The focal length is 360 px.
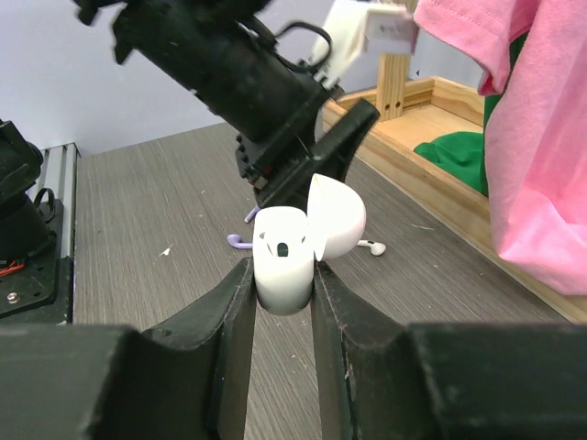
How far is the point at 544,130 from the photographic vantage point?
0.756 feet

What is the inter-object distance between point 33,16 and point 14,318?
46.4 cm

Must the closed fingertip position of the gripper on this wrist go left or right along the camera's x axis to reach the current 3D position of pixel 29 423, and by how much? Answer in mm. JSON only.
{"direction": "left", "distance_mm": 19}

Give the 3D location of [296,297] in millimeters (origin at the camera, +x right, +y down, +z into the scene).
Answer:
(3, 24, 118)

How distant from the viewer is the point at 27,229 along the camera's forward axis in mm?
383

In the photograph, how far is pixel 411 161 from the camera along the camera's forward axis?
1.405 ft

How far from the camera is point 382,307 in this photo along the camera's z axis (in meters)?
0.327

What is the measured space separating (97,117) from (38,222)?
323 millimetres

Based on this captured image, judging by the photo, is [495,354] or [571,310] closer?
[495,354]

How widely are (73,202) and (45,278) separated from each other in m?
0.165

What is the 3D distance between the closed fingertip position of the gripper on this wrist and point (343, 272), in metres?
0.223

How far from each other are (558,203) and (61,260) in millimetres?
501

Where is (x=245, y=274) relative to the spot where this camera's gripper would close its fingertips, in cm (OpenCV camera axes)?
(-1.3, 0.0, -2.5)

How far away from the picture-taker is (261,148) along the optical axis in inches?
9.77

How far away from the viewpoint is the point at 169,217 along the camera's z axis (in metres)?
0.457

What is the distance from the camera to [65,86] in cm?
60.3

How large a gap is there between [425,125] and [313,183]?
534 millimetres

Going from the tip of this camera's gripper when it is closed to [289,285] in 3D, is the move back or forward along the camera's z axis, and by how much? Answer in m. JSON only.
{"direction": "back", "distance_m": 0.035}

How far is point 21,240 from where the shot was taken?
1.253ft

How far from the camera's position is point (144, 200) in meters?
0.495

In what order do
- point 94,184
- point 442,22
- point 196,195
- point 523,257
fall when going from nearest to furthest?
point 442,22, point 523,257, point 196,195, point 94,184

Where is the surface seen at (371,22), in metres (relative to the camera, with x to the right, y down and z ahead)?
(0.052, -0.127, 0.224)

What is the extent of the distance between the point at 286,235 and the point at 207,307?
3.7 centimetres

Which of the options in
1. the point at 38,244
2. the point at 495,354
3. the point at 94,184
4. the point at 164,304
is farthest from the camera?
the point at 94,184

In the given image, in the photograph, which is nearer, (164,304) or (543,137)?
(543,137)

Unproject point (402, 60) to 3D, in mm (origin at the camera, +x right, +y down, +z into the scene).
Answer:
(181, -262, 570)

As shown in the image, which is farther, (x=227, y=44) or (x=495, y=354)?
(x=227, y=44)
